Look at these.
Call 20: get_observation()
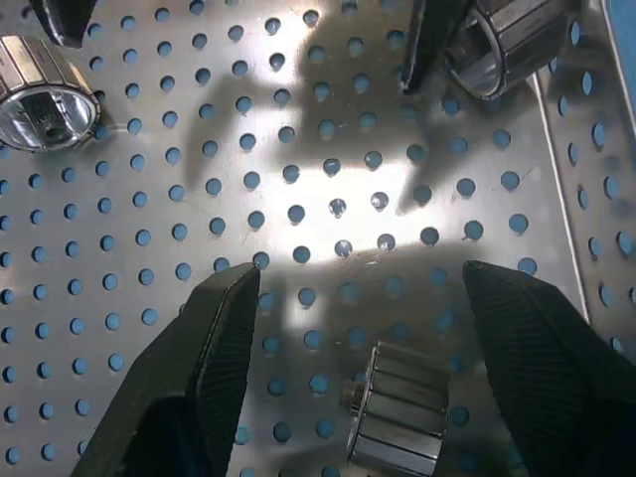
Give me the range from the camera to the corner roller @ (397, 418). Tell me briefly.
It's about 10.3 cm away.
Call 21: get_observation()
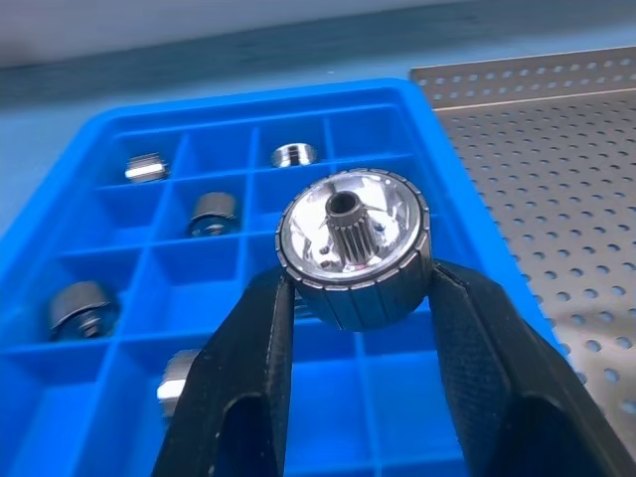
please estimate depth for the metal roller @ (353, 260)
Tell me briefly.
I'd say 8.8 cm.
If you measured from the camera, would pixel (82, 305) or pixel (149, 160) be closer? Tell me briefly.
Pixel (82, 305) is nearer.
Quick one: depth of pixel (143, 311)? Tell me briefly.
Depth: 18.5 cm.
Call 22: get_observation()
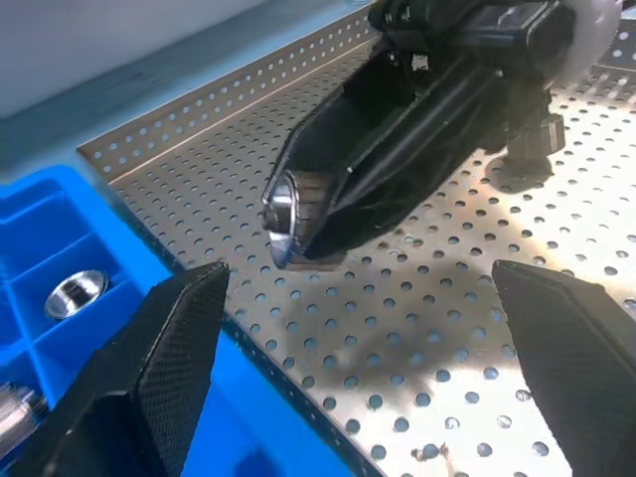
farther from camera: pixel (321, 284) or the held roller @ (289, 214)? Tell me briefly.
Pixel (321, 284) sits farther back.
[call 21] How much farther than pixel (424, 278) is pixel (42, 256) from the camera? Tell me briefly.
It's 9.2 cm farther away.
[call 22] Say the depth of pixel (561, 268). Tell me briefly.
21.2 cm from the camera.
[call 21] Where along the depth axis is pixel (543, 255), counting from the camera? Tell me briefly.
Maybe 24.2 cm.
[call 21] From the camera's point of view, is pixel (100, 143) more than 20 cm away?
yes
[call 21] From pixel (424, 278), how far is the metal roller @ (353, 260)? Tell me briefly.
Roughly 1.8 cm.
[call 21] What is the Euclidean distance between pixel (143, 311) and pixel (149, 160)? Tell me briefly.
It's about 10.7 cm.
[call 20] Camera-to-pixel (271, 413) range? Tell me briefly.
It's roughly 13.3 cm from the lens.
